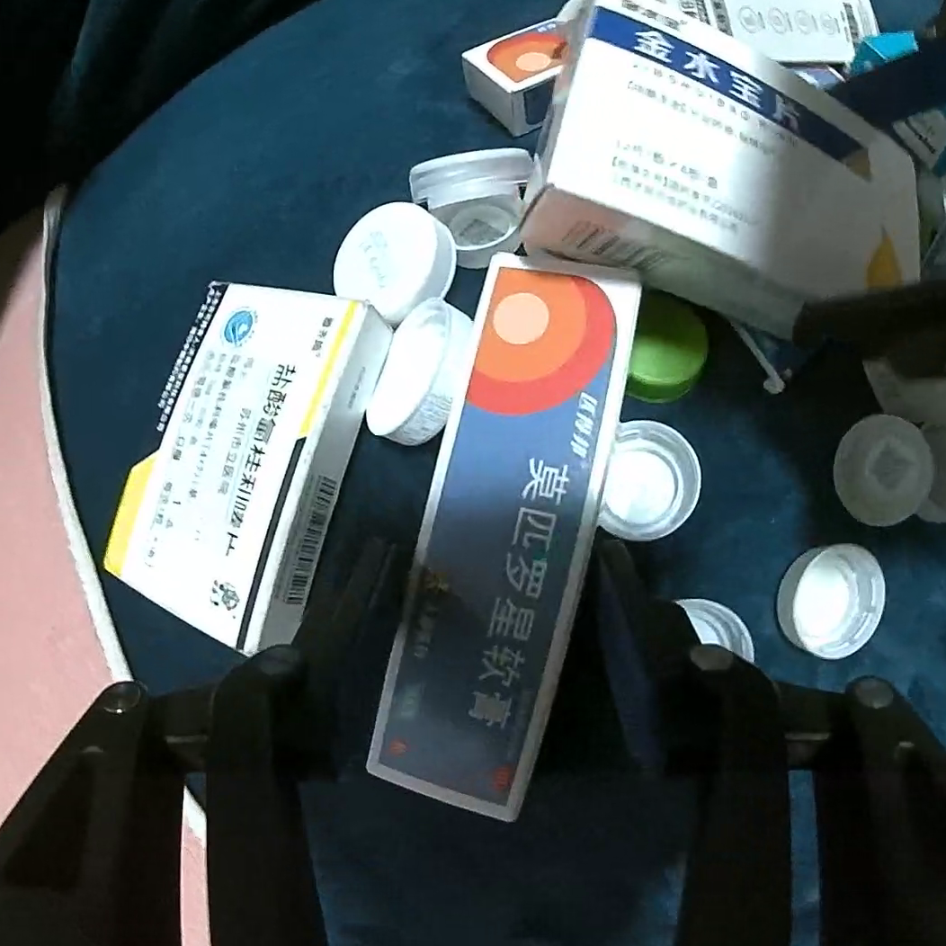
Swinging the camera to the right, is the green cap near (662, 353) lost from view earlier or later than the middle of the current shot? later
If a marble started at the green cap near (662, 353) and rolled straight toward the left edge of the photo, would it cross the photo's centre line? yes
